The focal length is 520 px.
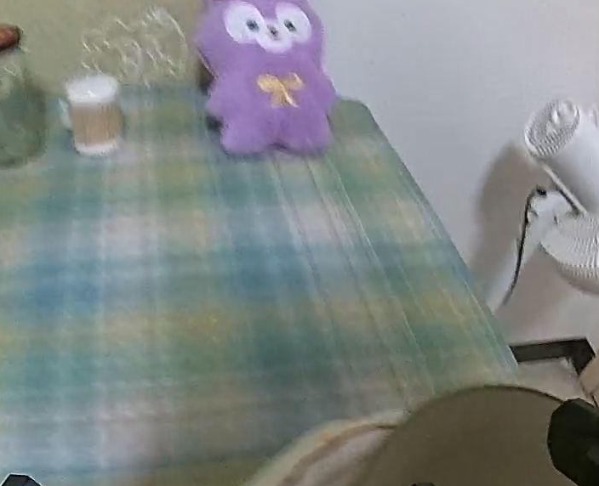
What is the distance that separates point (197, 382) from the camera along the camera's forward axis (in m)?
0.330

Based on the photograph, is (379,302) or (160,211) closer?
(379,302)

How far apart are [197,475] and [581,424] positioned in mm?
234

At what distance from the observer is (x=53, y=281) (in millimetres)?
378

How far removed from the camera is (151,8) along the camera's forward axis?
0.556 meters

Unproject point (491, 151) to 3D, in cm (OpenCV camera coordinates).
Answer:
(31.5, -15.8, 81.4)

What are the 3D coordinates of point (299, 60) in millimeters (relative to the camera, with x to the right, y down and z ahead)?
(5, -191, 524)

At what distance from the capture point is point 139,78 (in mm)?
613

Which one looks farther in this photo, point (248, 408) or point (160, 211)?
point (160, 211)

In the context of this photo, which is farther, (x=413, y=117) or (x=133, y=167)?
(x=413, y=117)

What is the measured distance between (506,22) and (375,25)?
7.83 inches

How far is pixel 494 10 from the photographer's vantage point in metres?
0.644

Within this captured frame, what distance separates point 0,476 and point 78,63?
49.5 cm

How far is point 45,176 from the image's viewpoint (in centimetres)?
48.2

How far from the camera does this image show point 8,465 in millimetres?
260

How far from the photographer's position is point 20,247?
402mm

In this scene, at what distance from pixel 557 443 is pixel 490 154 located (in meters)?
0.767

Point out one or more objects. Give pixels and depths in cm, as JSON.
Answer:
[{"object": "green-blue plaid cloth", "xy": [85, 302], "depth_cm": 36.8}, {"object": "purple plush toy", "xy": [271, 62], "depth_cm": 51.2}, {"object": "mug", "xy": [92, 113], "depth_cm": 48.3}]
